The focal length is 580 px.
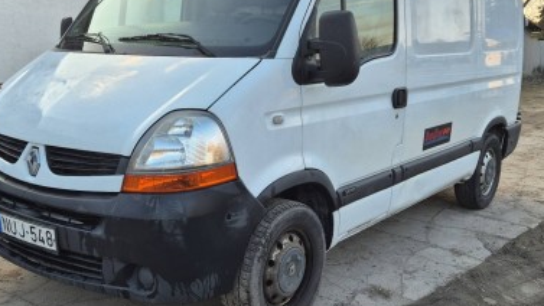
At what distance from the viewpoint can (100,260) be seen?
2686 mm

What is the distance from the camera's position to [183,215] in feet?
8.33

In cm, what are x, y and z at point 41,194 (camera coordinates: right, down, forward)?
(-112, 20, 279)

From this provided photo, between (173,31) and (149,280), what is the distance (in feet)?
4.56

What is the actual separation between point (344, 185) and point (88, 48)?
1.72 meters

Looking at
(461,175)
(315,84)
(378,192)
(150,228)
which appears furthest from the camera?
(461,175)

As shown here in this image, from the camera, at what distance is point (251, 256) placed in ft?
9.20

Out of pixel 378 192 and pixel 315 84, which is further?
pixel 378 192

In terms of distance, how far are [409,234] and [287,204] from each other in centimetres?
219

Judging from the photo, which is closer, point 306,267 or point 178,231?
point 178,231

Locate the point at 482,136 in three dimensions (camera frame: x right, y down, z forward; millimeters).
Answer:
(1865, -146, 5156)

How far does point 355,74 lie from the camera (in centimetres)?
298

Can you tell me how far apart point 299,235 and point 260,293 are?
417mm

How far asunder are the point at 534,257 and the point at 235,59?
299 cm

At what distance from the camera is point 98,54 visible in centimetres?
330

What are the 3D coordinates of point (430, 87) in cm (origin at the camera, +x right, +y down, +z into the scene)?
(112, -47, 413)

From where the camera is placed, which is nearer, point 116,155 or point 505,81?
point 116,155

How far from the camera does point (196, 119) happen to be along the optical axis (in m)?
2.60

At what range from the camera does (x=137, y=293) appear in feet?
8.73

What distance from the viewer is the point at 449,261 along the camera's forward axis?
4282mm

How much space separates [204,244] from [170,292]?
28cm

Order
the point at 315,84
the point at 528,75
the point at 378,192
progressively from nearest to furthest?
the point at 315,84
the point at 378,192
the point at 528,75

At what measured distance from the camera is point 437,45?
4162mm
